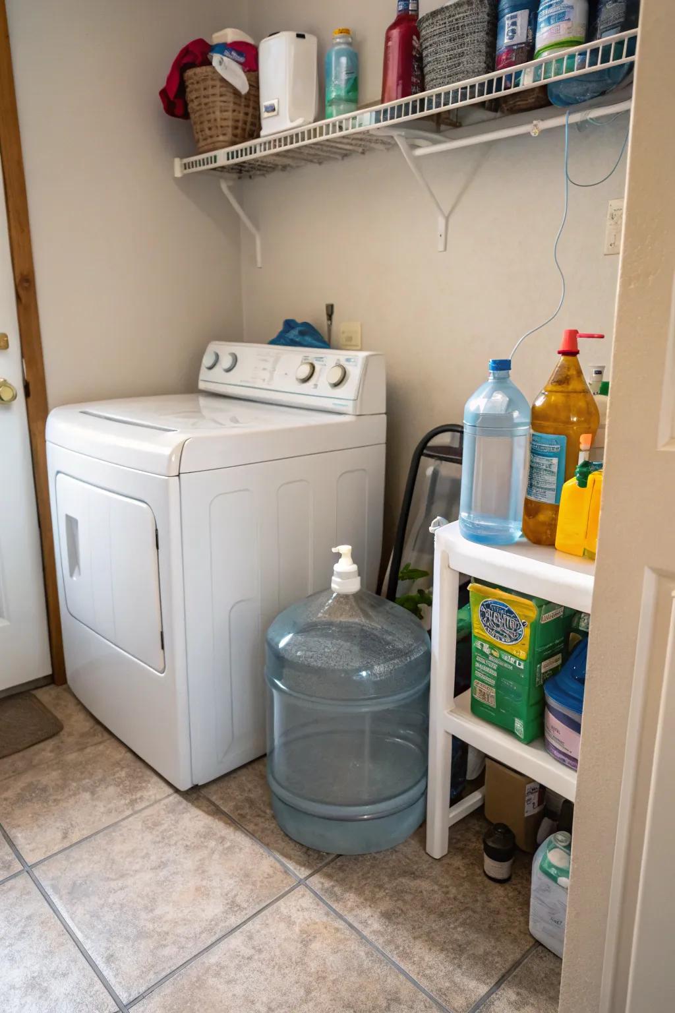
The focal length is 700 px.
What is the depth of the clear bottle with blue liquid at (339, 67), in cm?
185.1
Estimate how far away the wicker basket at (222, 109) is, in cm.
205.3
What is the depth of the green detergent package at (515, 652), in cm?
130.7
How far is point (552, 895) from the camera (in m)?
1.285
